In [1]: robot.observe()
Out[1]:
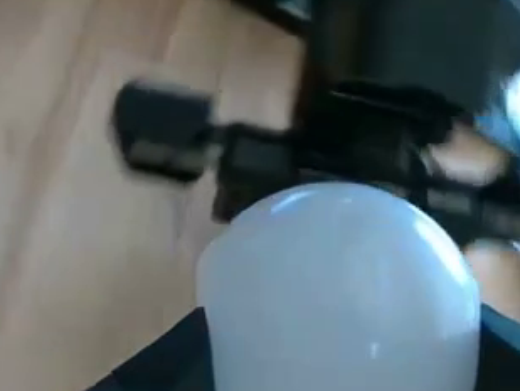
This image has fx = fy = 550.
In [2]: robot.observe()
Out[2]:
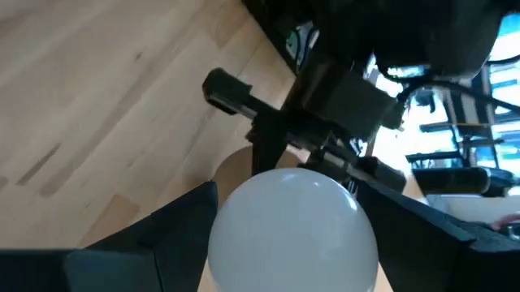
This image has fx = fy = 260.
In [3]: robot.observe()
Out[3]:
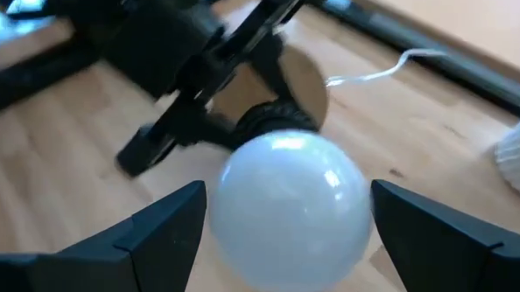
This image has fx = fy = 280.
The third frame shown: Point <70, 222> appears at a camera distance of 14 in.
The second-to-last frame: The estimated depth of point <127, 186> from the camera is 11 in.
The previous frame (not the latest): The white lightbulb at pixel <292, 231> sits 3 in from the camera.
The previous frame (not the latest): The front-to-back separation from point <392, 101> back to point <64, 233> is 3 in.
